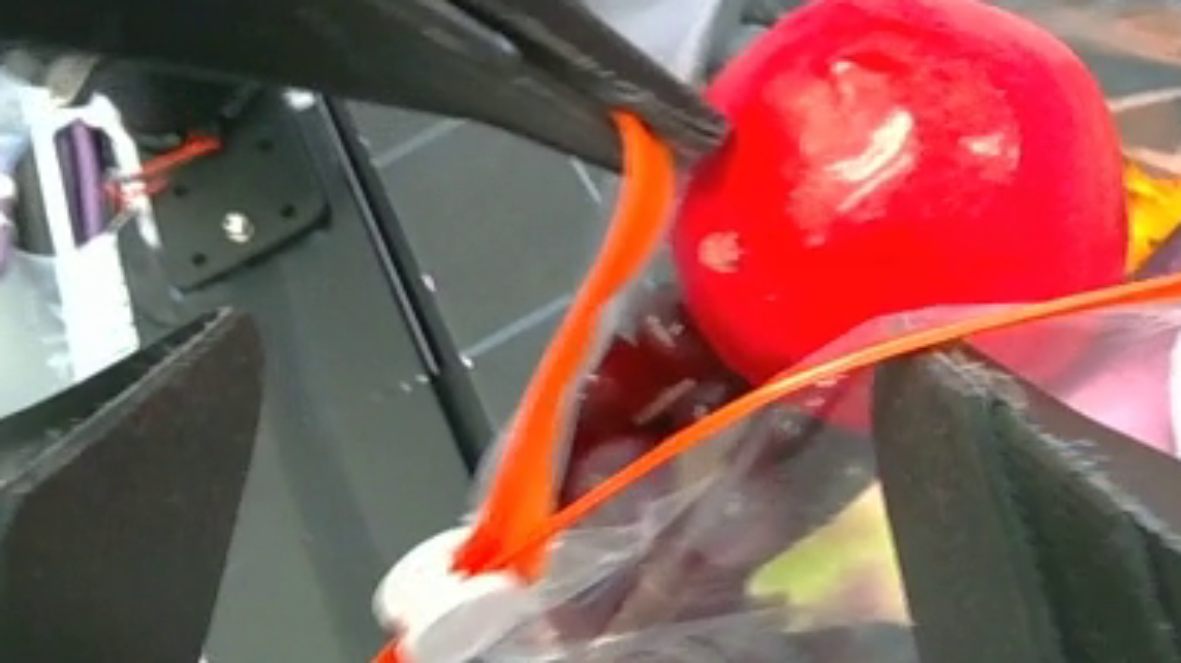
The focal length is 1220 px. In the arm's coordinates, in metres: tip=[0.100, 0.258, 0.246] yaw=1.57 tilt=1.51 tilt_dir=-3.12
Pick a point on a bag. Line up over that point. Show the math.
Bag: pixel (671, 559)
Where the gripper would land: (578, 381)
Error right in the picture: about 0.005 m
Error up in the picture: about -0.014 m
Picture right, in the arm's axes = (cos(yaw), sin(yaw)) = (cos(1.57), sin(1.57)) = (0.001, 1.000)
Picture up, in the arm's axes = (-sin(yaw), cos(yaw)) = (-1.000, 0.001)
Move = error right * picture right + error up * picture up = 0.005 * (0.001, 1.000) + (-0.014) * (-1.000, 0.001) = (0.014, 0.005) m
Target = tip + move = (0.100, 0.258) + (0.014, 0.005) = (0.114, 0.263) m
Length of the move = sqrt(0.014^2 + 0.005^2) = 0.015 m
Already lined up (within 0.02 m)? 0.015 < 0.02, so yes
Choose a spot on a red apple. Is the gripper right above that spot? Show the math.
Red apple: pixel (919, 156)
Where the gripper would land: (578, 381)
Error right in the picture: about 0.047 m
Error up in the picture: about 0.033 m
Picture right, in the arm's axes = (cos(yaw), sin(yaw)) = (cos(1.57), sin(1.57)) = (0.001, 1.000)
Picture up, in the arm's axes = (-sin(yaw), cos(yaw)) = (-1.000, 0.001)
Move = error right * picture right + error up * picture up = 0.047 * (0.001, 1.000) + 0.033 * (-1.000, 0.001) = (-0.033, 0.047) m
Target = tip + move = (0.100, 0.258) + (-0.033, 0.047) = (0.067, 0.305) m
Length of the move = sqrt((-0.033)^2 + 0.047^2) = 0.057 m
Lined up (within 0.02 m)? 0.057 >= 0.02, so no
